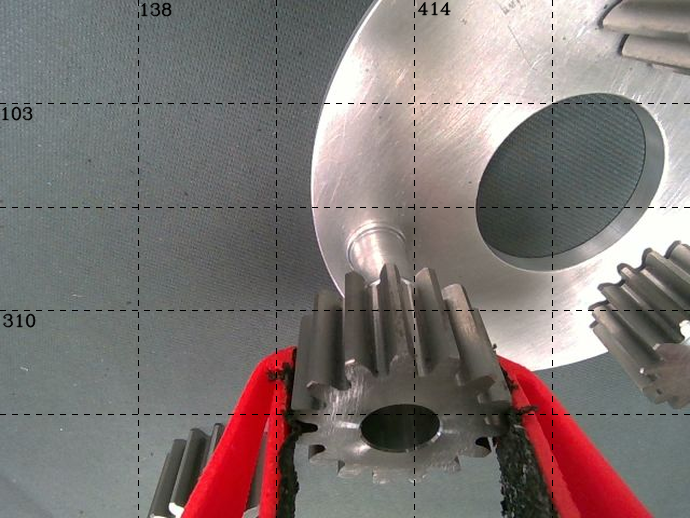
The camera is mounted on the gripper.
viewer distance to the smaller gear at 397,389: 73 mm
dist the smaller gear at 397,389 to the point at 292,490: 23 mm
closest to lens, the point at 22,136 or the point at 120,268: The point at 22,136
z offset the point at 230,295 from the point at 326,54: 36 mm
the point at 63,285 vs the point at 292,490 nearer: The point at 292,490
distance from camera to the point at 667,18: 75 mm
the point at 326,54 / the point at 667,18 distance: 67 mm
